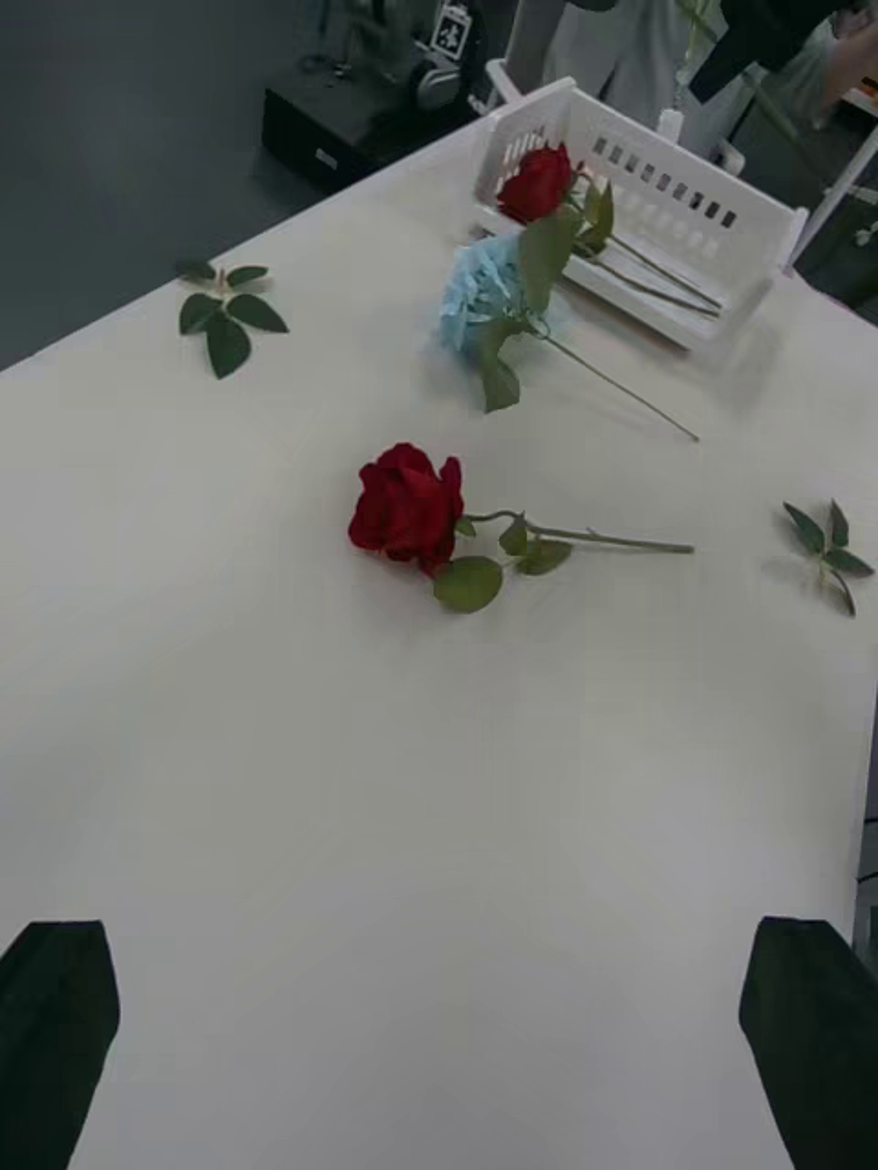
Not the length, the width: how wide is the red flower at (x=401, y=505)? Use a full sentence.
Side to side, the width of the red flower at (x=401, y=505) is about 7.2 centimeters.
How far is the red flower at (x=401, y=505) from me, looking through this camera? Use a full sentence.
The red flower at (x=401, y=505) lies at roughly 48.9 centimeters from the camera.
Between the large dark leaf at (x=227, y=348) and the thin flower stem at (x=566, y=351), which is further from where the shot was taken? Use a full sentence.
Seen from the camera, of the thin flower stem at (x=566, y=351) and the large dark leaf at (x=227, y=348) the further one is the thin flower stem.
